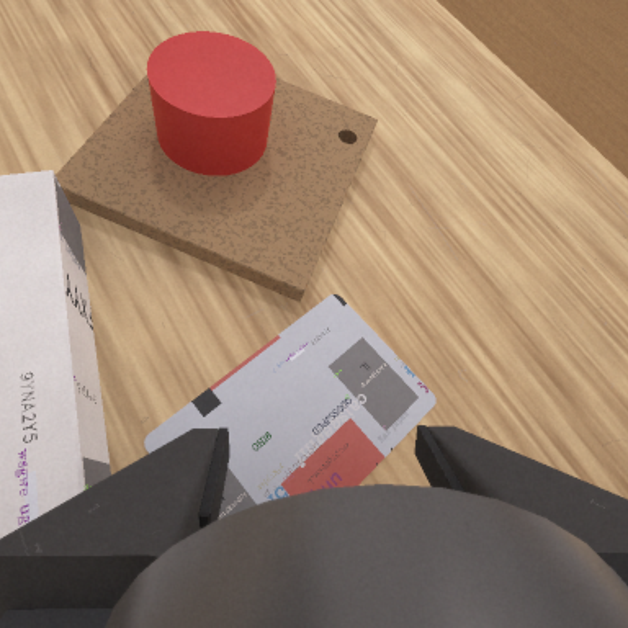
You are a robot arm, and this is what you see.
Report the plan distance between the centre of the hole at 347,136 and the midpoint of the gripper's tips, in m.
0.134 m
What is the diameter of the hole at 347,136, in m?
0.009 m
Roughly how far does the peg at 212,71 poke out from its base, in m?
0.027 m
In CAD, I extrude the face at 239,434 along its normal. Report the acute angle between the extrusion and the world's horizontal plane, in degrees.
90°
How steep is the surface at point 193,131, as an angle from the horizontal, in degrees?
90°
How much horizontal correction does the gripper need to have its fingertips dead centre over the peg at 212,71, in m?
0.129 m
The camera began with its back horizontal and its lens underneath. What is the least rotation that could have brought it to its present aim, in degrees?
28°
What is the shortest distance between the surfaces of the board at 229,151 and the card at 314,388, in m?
0.005 m
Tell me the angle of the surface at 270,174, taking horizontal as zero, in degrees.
0°
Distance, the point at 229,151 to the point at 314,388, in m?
0.092 m
